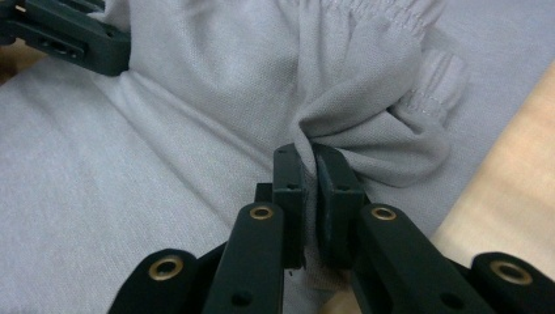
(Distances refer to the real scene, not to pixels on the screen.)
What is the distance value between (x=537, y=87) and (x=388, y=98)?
0.178 feet

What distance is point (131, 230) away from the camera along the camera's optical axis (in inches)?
3.91

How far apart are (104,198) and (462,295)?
0.12m

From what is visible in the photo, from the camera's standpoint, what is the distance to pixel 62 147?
13.1cm

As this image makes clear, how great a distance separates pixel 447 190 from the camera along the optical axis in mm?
89

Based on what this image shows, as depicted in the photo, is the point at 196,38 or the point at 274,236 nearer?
the point at 274,236

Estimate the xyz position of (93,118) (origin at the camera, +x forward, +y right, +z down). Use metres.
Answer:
(0.138, -0.090, -0.019)

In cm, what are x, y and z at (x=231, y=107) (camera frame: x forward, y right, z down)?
(10.7, -1.7, -1.8)

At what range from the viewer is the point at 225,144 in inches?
4.25

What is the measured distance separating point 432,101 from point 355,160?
36mm

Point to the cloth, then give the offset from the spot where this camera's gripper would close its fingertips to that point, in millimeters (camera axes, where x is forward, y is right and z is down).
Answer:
(367,98), offset (-17, 21, -26)

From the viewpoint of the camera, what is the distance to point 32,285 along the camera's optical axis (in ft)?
0.32

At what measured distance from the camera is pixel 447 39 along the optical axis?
0.12 meters

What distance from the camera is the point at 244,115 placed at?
10.6 cm

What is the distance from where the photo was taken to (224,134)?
110 mm

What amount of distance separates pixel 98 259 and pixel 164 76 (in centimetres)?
7.7

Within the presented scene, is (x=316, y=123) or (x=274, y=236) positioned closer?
(x=274, y=236)

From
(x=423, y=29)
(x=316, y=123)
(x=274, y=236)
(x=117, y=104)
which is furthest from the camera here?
(x=117, y=104)
